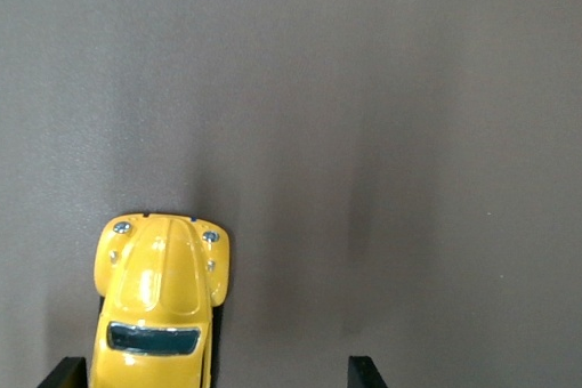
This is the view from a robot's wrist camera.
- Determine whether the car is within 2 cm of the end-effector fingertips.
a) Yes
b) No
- b
